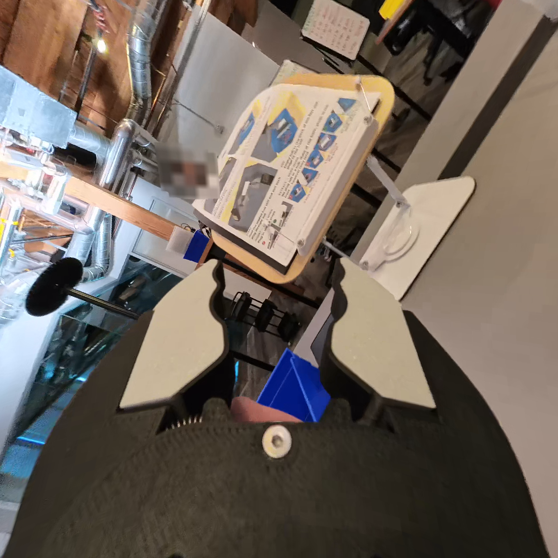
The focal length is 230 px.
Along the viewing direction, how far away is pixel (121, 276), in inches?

153.0 in.

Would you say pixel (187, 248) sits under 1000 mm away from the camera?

No.

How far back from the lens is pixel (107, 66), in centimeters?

304.6 cm.

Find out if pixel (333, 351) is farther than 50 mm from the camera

Yes.

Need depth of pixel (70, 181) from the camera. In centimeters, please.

225.8 cm.

